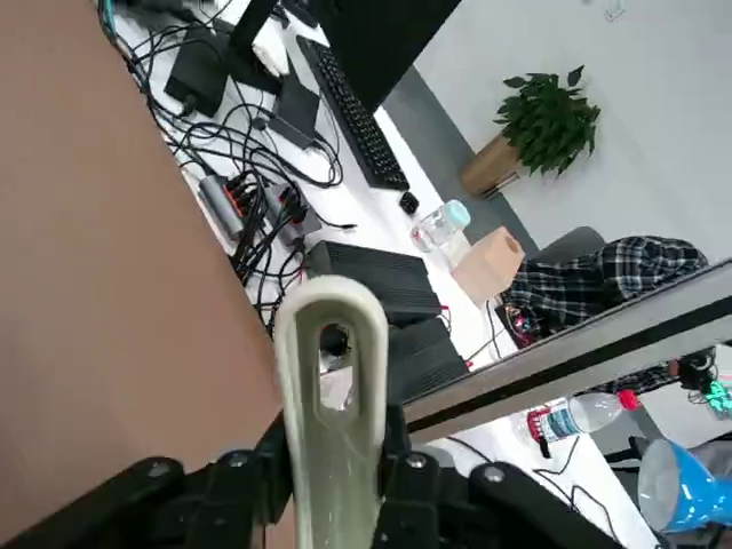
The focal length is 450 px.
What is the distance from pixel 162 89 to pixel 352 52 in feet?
1.06

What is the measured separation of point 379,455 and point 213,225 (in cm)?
55.0

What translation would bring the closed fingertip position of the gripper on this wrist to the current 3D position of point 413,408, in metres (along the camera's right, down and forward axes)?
(0.051, 0.070, 0.262)

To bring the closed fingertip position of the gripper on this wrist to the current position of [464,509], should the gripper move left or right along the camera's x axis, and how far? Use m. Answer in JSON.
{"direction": "right", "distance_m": 0.030}

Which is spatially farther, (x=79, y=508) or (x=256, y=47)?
(x=256, y=47)

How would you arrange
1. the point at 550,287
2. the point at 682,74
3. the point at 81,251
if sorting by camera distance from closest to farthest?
the point at 81,251
the point at 550,287
the point at 682,74

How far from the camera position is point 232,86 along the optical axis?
31.70 inches

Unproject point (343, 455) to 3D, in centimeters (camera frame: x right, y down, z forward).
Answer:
(-0.8, 5.7, 14.4)

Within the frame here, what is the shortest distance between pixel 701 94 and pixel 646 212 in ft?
2.42

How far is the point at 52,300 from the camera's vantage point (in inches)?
17.18

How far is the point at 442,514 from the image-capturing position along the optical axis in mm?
92

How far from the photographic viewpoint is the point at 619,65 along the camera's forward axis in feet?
9.29

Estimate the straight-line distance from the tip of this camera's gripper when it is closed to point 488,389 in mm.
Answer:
236

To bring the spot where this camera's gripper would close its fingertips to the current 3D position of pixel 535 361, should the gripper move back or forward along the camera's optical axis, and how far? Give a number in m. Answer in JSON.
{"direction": "forward", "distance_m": 0.179}

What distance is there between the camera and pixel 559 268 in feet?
4.94

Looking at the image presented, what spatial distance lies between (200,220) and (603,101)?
3138mm

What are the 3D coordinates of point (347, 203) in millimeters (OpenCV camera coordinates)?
(-41, -152, 867)

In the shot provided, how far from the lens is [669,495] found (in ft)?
1.83

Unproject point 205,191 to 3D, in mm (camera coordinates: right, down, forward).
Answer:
(-232, -127, 630)

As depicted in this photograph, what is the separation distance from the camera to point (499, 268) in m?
0.97

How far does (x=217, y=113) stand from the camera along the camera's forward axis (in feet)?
2.44

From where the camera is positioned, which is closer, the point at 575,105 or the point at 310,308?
the point at 310,308

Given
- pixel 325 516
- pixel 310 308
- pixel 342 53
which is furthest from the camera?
pixel 342 53

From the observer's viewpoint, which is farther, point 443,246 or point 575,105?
point 575,105

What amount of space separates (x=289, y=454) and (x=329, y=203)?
729 millimetres

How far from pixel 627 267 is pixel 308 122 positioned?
107.0cm

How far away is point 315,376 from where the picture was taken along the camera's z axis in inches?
5.54
